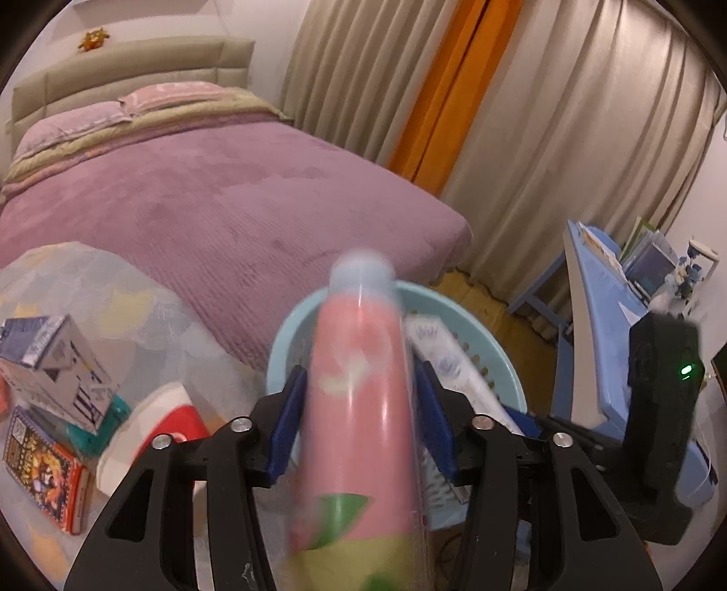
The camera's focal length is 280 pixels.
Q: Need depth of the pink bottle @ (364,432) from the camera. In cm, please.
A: roughly 7.6 cm
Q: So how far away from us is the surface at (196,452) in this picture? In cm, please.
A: roughly 6.3 cm
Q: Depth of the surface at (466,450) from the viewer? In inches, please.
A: roughly 2.6 in
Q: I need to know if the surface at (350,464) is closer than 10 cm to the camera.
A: yes
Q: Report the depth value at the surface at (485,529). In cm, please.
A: roughly 3.9 cm
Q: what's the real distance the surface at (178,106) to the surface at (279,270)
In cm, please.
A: roughly 131.5 cm
